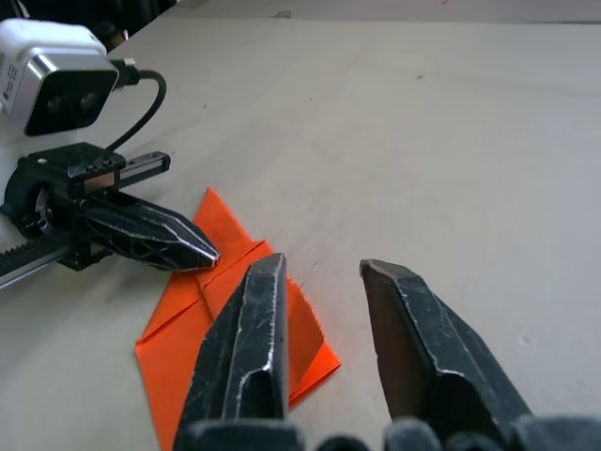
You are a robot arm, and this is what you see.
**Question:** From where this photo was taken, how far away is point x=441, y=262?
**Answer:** 15.3 centimeters

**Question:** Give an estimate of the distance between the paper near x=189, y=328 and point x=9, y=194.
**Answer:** 10.8 centimeters

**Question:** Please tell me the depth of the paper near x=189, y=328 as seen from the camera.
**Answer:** 17.0 centimeters

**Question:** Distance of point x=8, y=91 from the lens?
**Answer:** 15.6 centimeters

